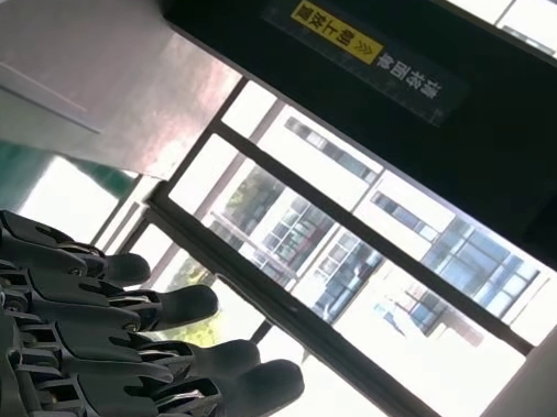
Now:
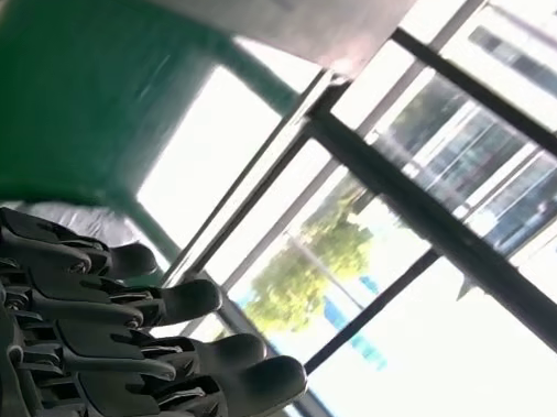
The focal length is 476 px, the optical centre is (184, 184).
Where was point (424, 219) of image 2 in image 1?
[256, 293]
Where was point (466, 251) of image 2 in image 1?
[293, 319]
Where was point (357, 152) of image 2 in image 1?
[195, 235]
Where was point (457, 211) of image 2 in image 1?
[288, 282]
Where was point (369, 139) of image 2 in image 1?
[206, 221]
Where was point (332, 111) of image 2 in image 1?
[170, 196]
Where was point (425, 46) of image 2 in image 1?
[246, 139]
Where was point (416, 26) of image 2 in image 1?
[237, 121]
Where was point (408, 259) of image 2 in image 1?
[247, 329]
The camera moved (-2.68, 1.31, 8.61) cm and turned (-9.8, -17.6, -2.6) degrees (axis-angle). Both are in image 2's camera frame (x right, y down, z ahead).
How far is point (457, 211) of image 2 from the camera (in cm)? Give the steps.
In image 1: (288, 282)
Lens distortion: small
Without the rotation = (288, 282) rotated by (9.8, 17.6, 2.6) degrees = (450, 214)
Disparity in x = 450 - 457 = -7 px, too small to triangulate
Depth by eye ≈ 210.4 cm
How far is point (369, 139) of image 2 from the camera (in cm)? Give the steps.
In image 1: (206, 221)
Lens distortion: small
Without the rotation = (206, 221) rotated by (9.8, 17.6, 2.6) degrees = (360, 143)
Disparity in x = 360 - 369 = -9 px, too small to triangulate
Depth by eye ≈ 228.4 cm
